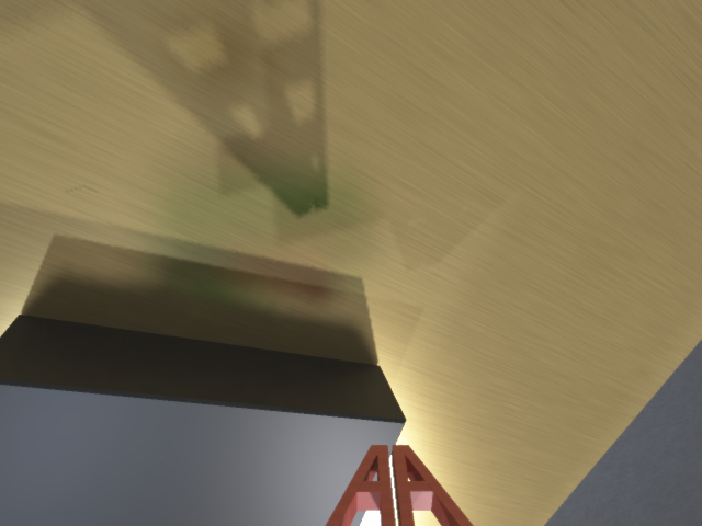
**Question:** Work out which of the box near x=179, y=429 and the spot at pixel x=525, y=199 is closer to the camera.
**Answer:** the box near x=179, y=429

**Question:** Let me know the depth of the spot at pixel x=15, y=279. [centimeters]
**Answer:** 12.0 cm

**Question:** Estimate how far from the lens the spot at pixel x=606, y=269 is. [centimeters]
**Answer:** 16.7 cm

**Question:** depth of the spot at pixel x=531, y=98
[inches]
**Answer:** 5.3 in

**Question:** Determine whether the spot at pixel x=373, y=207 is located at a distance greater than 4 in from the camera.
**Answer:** yes

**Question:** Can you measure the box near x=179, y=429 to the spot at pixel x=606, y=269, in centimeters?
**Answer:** 15.2 cm

